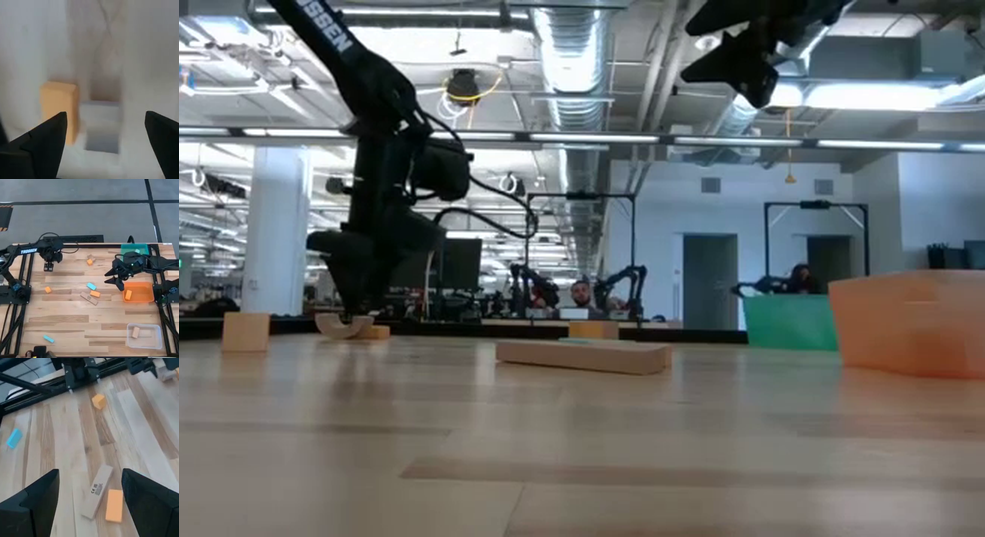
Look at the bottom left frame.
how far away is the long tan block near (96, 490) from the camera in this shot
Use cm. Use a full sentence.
From where the picture was taken, the long tan block near (96, 490) is about 34.9 cm away.
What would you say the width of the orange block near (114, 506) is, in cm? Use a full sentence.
For the orange block near (114, 506), the width is 3.1 cm.
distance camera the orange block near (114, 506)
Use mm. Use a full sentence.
The orange block near (114, 506) appears at a camera distance of 318 mm.
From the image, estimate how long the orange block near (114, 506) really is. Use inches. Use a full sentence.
Tip to tip, the orange block near (114, 506) measures about 2.4 in.
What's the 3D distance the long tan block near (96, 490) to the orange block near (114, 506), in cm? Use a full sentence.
Going straight from the long tan block near (96, 490) to the orange block near (114, 506) covers 5.0 cm.
